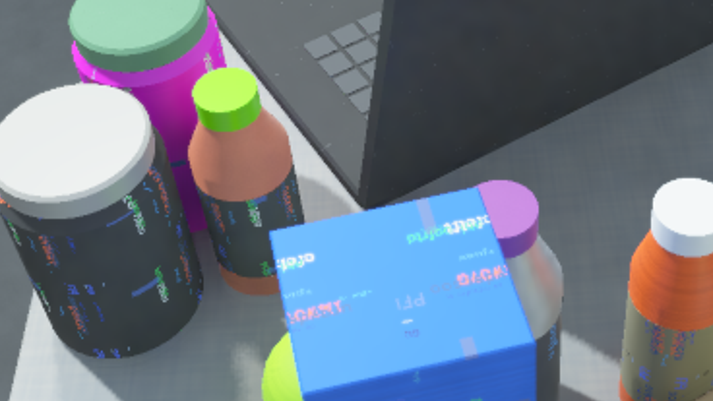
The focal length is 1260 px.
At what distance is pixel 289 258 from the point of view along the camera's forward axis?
1.356 feet

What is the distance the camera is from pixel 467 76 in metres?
0.605

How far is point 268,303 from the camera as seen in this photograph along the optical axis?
651mm

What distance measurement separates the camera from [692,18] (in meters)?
0.697

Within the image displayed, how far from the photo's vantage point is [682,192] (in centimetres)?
50.0

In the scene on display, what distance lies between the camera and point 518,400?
40.3 centimetres

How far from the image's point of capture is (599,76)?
69.7 centimetres
